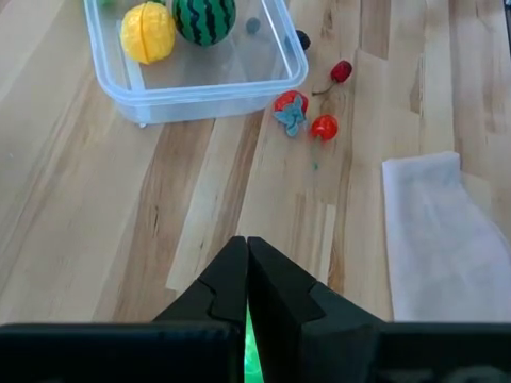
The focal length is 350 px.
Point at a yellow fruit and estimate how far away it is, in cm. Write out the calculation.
Location: (148, 27)
Edge pixels: (122, 41), (173, 24)
Apparent span = √((173 - 122)² + (41 - 24)²) = 54 px
Actual span ≈ 4.9 cm
Depth = focal length · actual span / apparent span = 350 · 4.9 / 54 = 31.8 cm
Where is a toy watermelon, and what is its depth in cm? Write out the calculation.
Location: (202, 16)
Edge pixels: (175, 22), (233, 22)
Apparent span = 233 - 175 = 58 px
Actual span ≈ 5.3 cm
Depth = focal length · actual span / apparent span = 350 · 5.3 / 58 = 32.0 cm
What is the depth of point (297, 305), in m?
0.06
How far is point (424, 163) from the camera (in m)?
0.36
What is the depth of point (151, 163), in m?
0.29
